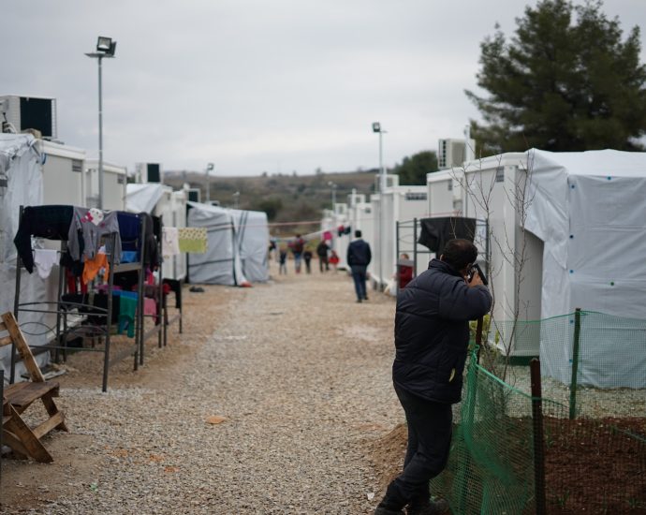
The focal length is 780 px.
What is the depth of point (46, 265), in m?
8.680
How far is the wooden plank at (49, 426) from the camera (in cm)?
624.0
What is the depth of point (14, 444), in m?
5.750
